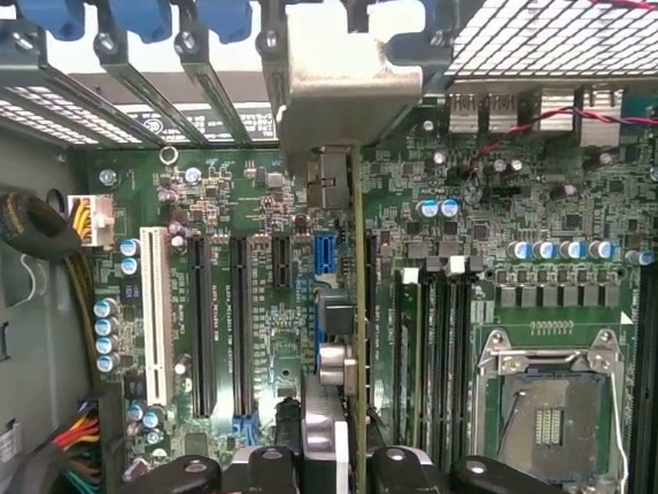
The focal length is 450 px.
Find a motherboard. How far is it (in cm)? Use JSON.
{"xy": [503, 262], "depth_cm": 22.4}
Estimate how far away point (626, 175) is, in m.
0.22
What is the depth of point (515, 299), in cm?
21.9
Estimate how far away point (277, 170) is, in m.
0.22
